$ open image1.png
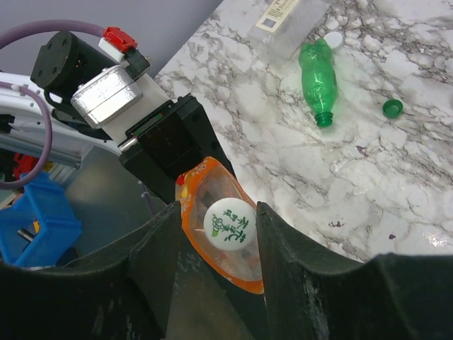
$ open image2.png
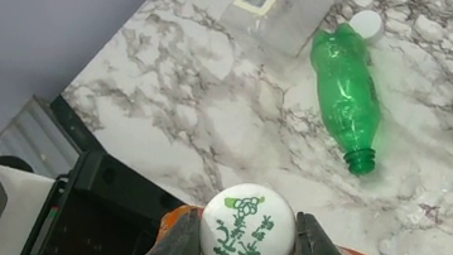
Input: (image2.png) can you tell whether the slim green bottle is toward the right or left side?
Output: right
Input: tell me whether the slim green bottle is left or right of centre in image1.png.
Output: right
